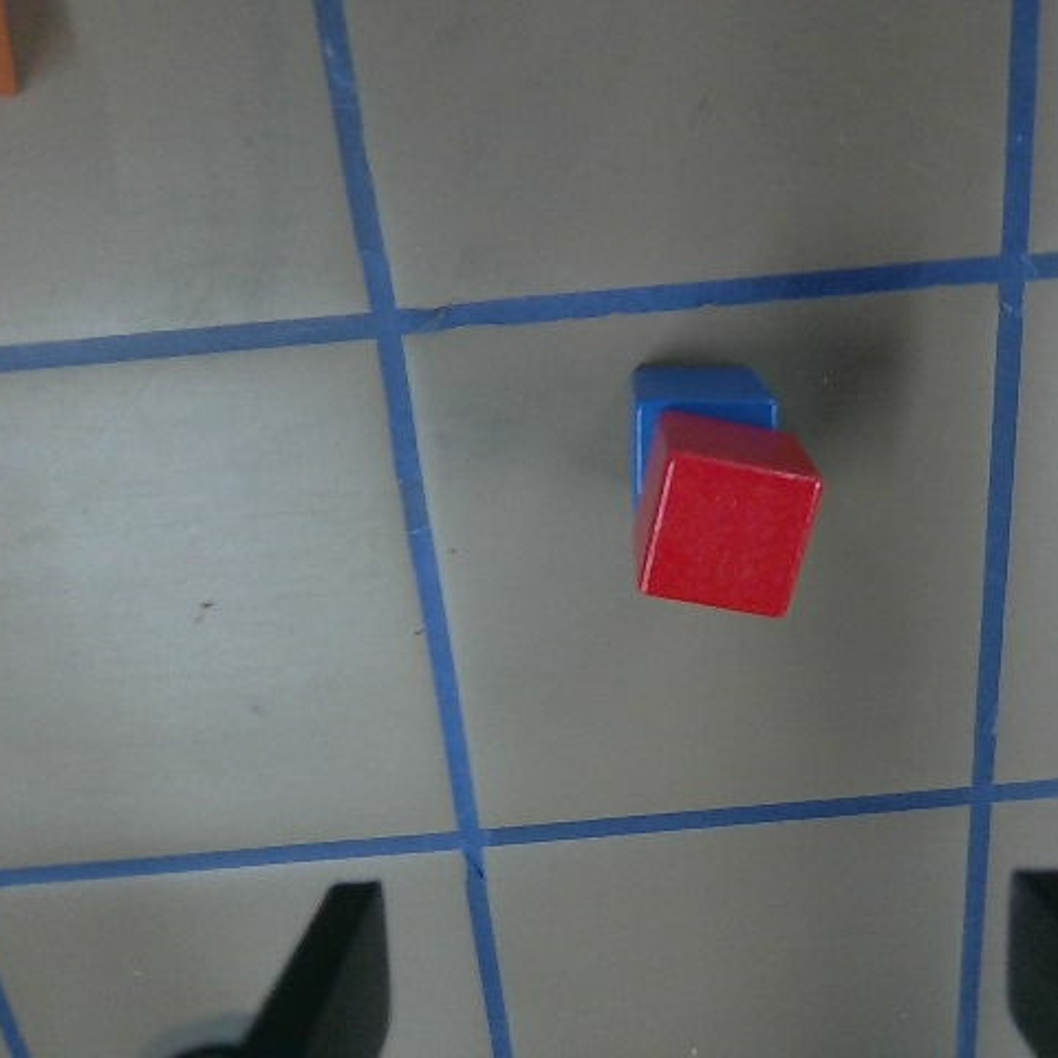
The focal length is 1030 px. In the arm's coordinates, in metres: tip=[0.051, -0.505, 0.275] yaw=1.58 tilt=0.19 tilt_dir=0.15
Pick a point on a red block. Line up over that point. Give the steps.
Red block: pixel (726, 516)
Going straight down, the gripper lands at: (637, 550)
Error right in the image ≈ 0.027 m
Error up in the image ≈ 0.011 m
Image right, in the arm's axes = (cos(yaw), sin(yaw)) = (cos(1.58), sin(1.58)) = (-0.009, 1.000)
Image up, in the arm's axes = (-sin(yaw), cos(yaw)) = (-1.000, -0.009)
Move = error right × image right + error up × image up = 0.027 × (-0.009, 1.000) + 0.011 × (-1.000, -0.009) = (-0.011, 0.027) m
Goal = tip + move = (0.051, -0.505) + (-0.011, 0.027) = (0.040, -0.478) m
Distance to move = √((-0.011)² + 0.027²) = 0.029 m
Lined up before moving (within 0.02 m)? 0.029 ≥ 0.02, so no
